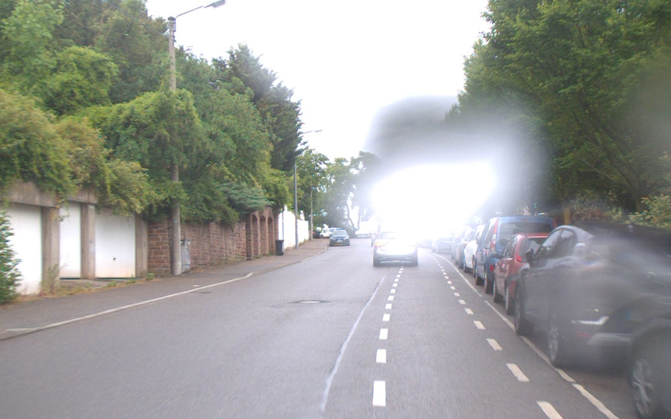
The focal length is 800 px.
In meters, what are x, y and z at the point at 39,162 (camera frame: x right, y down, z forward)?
(-7.16, -1.09, 19.53)

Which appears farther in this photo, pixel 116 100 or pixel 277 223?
pixel 277 223

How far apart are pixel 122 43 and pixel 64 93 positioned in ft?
25.1

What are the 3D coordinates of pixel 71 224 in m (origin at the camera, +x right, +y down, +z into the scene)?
(-7.58, 0.41, 23.12)

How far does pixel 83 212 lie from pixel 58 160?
3926 mm

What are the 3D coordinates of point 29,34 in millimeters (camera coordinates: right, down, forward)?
(-9430, -5156, 24900)

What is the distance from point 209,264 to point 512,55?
18596 mm

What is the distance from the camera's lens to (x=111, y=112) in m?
27.6

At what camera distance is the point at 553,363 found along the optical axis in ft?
29.4

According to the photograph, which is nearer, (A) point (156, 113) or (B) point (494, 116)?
(B) point (494, 116)

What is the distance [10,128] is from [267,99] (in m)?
39.4

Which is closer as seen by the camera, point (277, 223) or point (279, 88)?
point (277, 223)

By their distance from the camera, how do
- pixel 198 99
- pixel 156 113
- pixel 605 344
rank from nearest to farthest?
pixel 605 344 < pixel 156 113 < pixel 198 99

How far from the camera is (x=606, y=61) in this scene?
14.2m

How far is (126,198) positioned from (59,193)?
4453 millimetres

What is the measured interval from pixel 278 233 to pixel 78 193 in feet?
97.0

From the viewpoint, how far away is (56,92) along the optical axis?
88.1 feet

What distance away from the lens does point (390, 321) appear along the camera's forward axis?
1261cm

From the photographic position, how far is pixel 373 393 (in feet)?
24.0

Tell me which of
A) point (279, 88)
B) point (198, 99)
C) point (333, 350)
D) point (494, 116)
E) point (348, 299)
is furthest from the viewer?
point (279, 88)

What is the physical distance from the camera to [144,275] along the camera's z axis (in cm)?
2691

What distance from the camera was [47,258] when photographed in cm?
2006

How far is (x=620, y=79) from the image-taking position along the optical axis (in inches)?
557
